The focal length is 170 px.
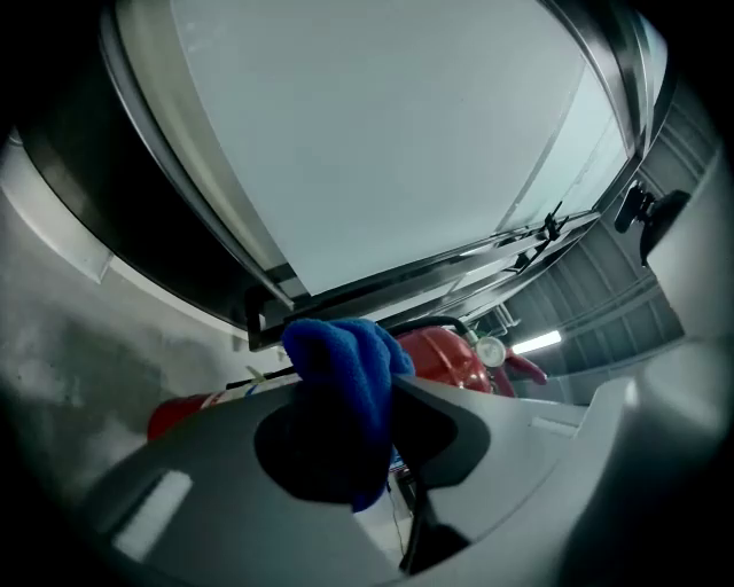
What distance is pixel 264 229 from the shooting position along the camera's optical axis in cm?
23.1

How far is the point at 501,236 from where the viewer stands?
1.669 feet

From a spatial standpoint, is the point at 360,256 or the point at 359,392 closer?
the point at 359,392

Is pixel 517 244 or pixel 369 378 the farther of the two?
pixel 517 244

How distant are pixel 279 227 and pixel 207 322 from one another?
0.889 ft

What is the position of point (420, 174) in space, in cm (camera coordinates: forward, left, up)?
(23.5, -8.5, 18.4)

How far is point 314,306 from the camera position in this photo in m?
0.420

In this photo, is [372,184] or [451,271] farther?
[451,271]

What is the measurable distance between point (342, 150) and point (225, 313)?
0.399 m

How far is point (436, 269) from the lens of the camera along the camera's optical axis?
429mm

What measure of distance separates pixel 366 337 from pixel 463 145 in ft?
1.047

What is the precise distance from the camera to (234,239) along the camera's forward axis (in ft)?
0.712

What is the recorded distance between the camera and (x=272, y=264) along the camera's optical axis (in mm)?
298

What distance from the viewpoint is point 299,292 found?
40.2 cm

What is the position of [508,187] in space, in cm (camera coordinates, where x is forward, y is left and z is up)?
(31.4, -34.9, 25.6)

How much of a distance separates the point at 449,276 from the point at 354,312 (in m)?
0.257

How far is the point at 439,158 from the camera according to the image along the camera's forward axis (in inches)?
8.54

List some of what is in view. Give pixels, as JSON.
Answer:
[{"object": "small round gauge", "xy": [492, 352]}]
